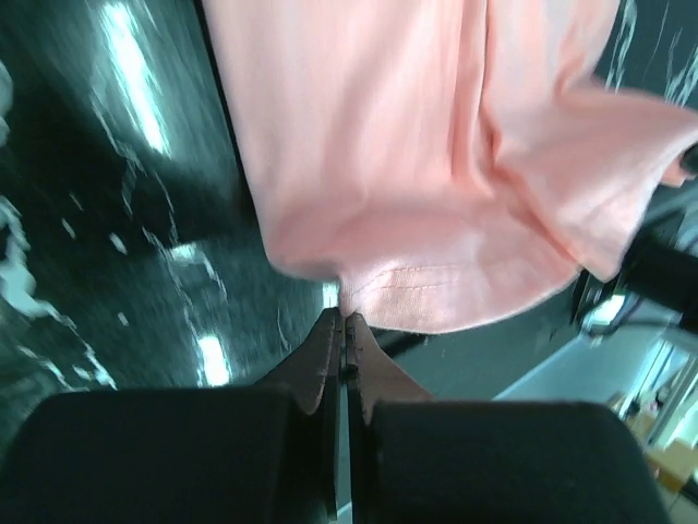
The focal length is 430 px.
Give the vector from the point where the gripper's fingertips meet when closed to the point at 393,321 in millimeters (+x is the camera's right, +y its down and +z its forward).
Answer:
(18, 1, 10)

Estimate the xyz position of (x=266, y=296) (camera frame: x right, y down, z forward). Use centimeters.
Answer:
(-3.7, 1.3, 18.8)

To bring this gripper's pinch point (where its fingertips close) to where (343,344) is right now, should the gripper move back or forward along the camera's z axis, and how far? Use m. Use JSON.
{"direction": "back", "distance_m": 0.041}

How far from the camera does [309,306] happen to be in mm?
206

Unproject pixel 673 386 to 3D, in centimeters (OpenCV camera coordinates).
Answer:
(87.8, 32.9, 114.3)

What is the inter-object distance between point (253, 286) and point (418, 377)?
0.519 ft

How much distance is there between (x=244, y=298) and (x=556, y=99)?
7.92 inches

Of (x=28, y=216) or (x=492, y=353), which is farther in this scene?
(x=492, y=353)

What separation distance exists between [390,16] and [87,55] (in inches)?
4.20

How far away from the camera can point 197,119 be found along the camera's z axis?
0.458 ft

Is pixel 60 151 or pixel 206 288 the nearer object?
pixel 60 151

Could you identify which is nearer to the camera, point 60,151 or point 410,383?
point 410,383

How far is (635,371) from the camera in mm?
728

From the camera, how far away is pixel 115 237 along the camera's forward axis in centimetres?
14.0

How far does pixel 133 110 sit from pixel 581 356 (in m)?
0.525

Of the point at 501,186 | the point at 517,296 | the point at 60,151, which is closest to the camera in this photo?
the point at 60,151

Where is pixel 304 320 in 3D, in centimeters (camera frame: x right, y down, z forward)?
(-2.2, 2.7, 20.8)

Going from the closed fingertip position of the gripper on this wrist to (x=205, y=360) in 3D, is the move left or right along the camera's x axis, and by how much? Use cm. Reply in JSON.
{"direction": "left", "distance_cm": 6.1}

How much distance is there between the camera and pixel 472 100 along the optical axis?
204 mm

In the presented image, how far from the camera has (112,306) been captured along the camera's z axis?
5.88 inches

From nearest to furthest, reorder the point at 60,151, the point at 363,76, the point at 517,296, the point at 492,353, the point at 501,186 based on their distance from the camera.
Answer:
the point at 60,151 < the point at 363,76 < the point at 517,296 < the point at 501,186 < the point at 492,353

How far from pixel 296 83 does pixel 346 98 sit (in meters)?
0.023

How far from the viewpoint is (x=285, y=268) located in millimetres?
168

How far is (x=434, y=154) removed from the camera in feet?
0.667

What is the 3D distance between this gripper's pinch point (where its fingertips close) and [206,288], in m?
0.060

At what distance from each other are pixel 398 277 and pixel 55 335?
0.120 metres

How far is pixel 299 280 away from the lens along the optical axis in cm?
19.6
